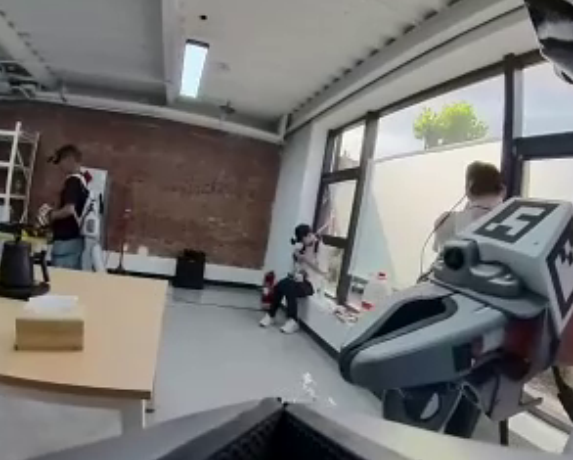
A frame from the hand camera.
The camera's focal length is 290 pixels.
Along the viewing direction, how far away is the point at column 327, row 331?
9.1 ft
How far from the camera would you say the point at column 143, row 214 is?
13.9 ft
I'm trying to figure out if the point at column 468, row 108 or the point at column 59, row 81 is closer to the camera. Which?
The point at column 468, row 108
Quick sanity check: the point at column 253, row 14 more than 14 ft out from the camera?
No
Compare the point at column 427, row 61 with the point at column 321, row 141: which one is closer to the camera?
The point at column 427, row 61
